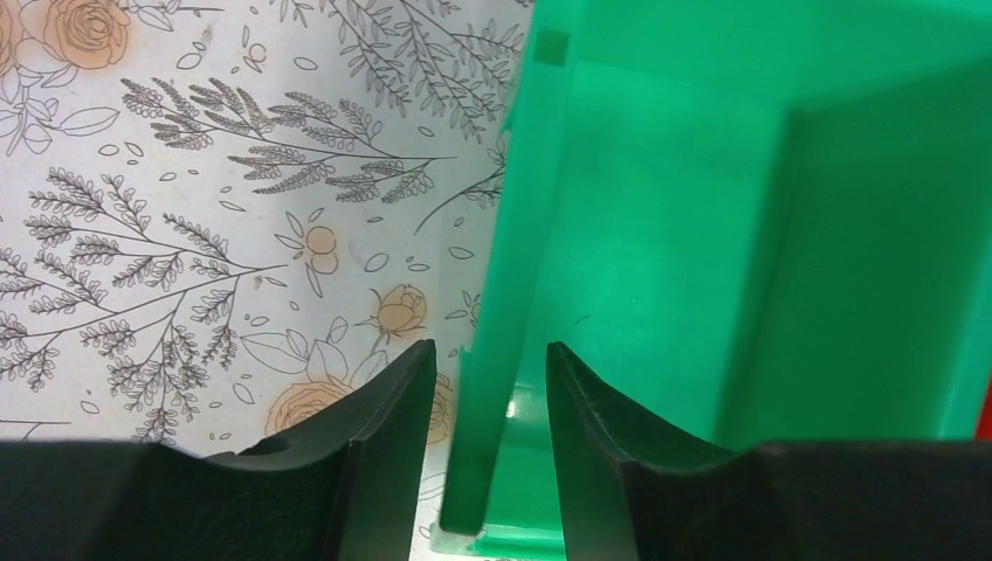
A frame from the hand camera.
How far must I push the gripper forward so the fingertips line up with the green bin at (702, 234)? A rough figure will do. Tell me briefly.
The green bin at (702, 234): 2 inches.
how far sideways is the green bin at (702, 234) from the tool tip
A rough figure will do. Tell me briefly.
3 inches to the right, roughly.
